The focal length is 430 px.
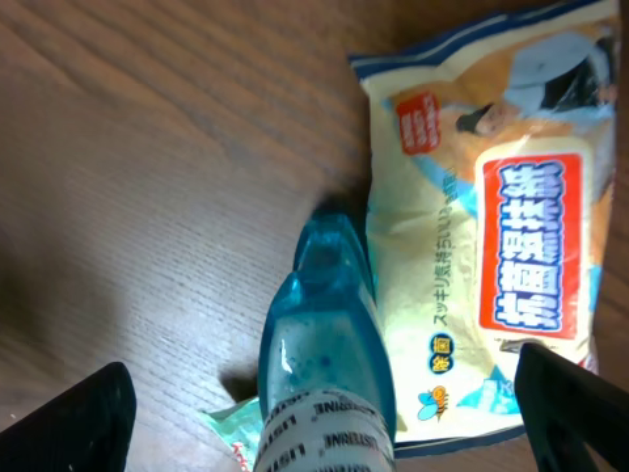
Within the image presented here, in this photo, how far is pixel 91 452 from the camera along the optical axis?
0.083 meters

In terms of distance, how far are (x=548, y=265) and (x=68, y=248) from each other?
0.842 ft

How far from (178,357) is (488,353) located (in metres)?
0.176

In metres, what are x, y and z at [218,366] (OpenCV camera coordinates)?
(-0.059, 0.080, 0.259)

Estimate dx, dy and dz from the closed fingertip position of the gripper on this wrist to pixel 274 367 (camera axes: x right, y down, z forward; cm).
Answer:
(-1.0, 0.1, 1.9)

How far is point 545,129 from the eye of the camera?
0.583 ft

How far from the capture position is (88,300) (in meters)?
0.253

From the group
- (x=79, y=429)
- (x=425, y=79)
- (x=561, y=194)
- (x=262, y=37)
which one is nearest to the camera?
(x=79, y=429)

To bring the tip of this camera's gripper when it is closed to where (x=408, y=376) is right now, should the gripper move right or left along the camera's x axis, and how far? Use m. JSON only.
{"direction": "right", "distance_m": 0.046}

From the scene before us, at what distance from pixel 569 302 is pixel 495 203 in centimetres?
5.4

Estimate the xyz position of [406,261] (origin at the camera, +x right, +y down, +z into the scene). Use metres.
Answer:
(0.046, 0.013, 0.215)

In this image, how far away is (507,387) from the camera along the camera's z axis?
20.1 centimetres

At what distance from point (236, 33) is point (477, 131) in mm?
133

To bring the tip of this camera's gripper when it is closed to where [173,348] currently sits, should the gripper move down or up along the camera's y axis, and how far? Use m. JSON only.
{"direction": "down", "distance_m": 0.034}

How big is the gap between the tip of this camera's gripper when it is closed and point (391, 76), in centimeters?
12.1

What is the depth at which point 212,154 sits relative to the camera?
9.20 inches

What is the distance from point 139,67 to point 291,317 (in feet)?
0.593

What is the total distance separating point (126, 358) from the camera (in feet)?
0.854

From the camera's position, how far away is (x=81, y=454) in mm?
80

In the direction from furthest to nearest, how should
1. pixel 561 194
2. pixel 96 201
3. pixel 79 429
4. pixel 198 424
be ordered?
pixel 198 424 > pixel 96 201 > pixel 561 194 > pixel 79 429

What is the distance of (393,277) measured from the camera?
0.217 meters

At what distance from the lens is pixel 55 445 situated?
0.070 m

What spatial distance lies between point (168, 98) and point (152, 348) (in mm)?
147

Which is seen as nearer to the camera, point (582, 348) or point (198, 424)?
point (582, 348)

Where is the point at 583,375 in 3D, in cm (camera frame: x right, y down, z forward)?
(4.8, 2.5, 7.5)

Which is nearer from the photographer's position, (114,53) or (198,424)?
(114,53)

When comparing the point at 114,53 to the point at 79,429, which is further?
the point at 114,53
